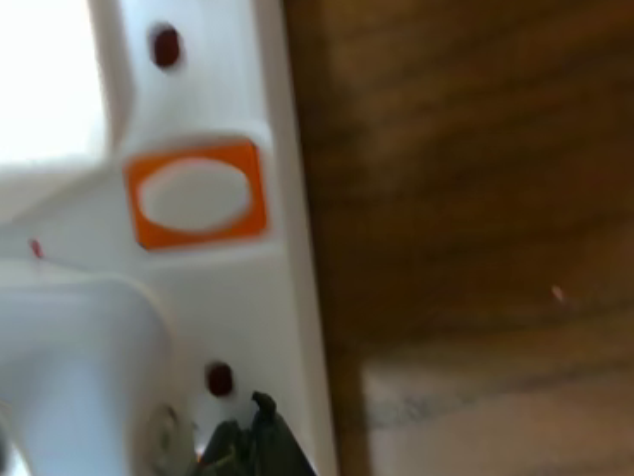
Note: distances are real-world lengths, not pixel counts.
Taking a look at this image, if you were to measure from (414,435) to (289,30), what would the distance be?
0.08 m

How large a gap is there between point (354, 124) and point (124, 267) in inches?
1.89

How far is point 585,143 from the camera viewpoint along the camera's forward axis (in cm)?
9.7

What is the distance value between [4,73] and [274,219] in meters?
0.05

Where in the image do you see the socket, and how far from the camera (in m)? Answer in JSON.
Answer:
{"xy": [249, 280], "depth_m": 0.092}

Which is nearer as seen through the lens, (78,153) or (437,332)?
(78,153)

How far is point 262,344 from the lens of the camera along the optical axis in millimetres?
94

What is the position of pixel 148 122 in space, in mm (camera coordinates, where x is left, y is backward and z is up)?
(27, -86, 18)

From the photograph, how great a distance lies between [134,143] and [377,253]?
4.9 cm

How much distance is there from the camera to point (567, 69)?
3.76 inches

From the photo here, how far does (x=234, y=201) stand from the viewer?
0.294ft

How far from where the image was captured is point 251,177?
0.294ft

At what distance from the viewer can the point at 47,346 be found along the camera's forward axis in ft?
0.22

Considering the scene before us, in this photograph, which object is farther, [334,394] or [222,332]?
[334,394]

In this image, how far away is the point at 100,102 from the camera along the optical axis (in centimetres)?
8.2

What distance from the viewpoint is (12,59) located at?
0.275 feet

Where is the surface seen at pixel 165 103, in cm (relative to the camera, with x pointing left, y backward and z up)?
(2.4, -8.5, 2.1)

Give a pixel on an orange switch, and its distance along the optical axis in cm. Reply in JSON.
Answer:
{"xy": [195, 193], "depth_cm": 8.9}
